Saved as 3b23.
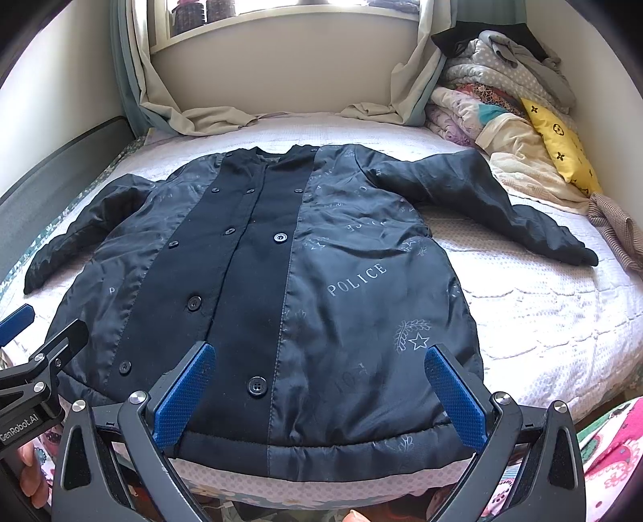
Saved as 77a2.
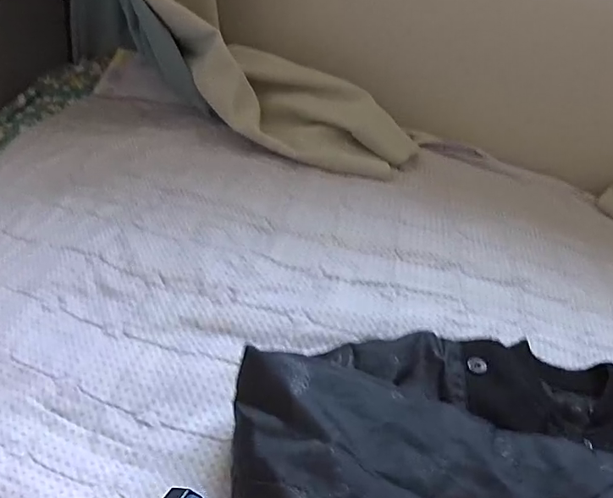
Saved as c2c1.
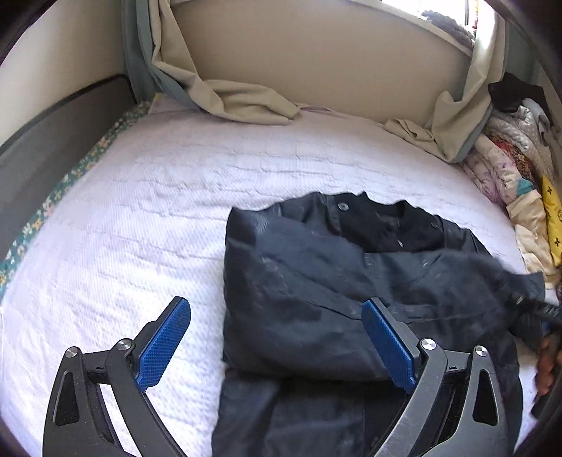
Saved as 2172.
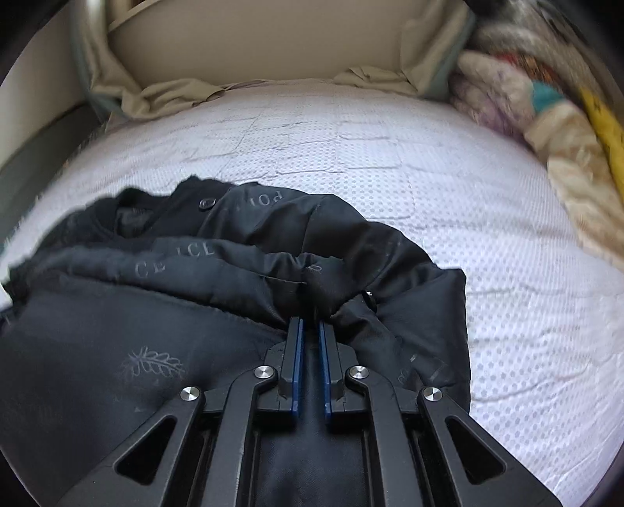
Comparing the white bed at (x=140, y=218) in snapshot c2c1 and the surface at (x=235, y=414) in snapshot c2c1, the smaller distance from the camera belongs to the surface at (x=235, y=414) in snapshot c2c1.
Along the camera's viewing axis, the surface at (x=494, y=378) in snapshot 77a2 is 14.4 in out.
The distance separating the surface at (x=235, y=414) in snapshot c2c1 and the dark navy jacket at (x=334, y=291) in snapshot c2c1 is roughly 6.0 in.
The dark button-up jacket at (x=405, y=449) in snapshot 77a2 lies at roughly 10.8 in from the camera.
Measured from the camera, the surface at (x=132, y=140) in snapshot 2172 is 16.3 in away.
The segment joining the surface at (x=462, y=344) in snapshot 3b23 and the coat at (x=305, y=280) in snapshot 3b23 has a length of 5.6 in.
